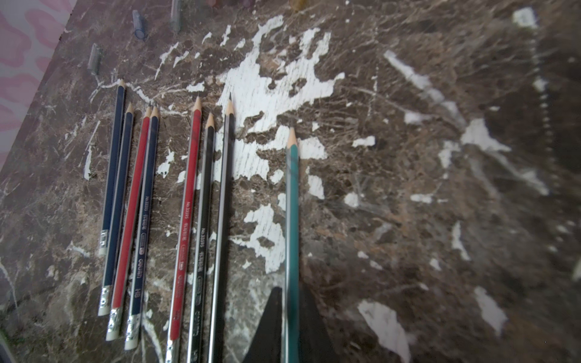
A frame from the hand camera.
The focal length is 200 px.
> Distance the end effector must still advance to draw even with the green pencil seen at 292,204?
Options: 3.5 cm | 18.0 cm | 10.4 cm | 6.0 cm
3.5 cm
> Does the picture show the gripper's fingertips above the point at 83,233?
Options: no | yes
no
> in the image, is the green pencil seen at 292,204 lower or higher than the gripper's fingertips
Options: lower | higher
higher
